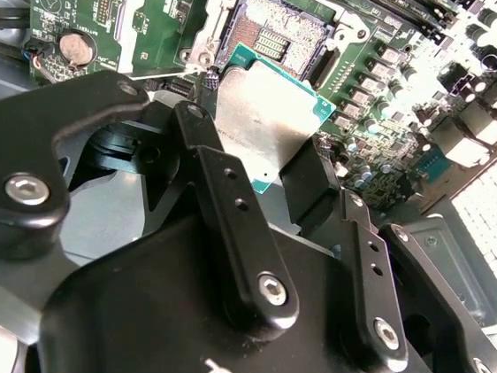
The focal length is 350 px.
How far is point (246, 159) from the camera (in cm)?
15.2
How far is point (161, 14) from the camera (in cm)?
20.9
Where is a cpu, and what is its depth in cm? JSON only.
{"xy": [261, 113], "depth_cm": 14.6}
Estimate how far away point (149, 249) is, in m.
0.073
